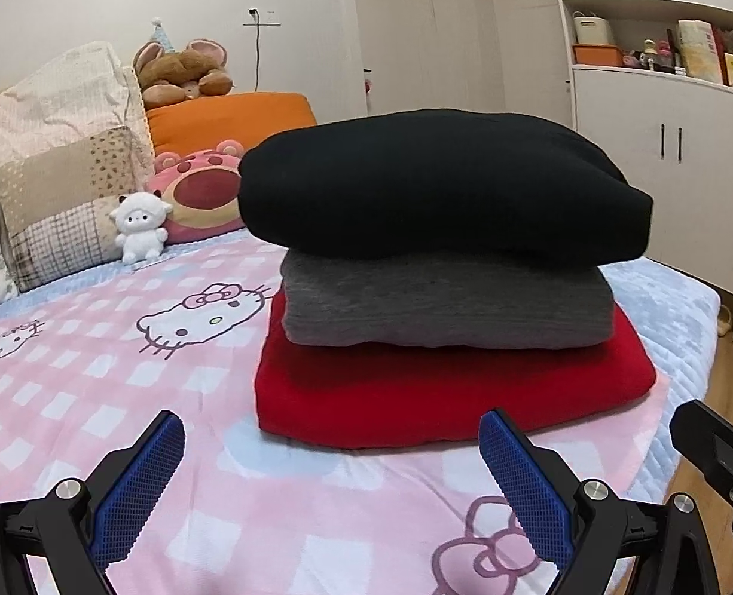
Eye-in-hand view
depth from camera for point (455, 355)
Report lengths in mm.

234 mm

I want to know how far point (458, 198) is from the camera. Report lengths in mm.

177 mm

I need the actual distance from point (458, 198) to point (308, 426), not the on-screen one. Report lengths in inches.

5.9 in

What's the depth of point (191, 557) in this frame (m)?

0.138 m

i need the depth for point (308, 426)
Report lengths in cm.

20.9 cm

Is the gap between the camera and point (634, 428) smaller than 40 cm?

yes

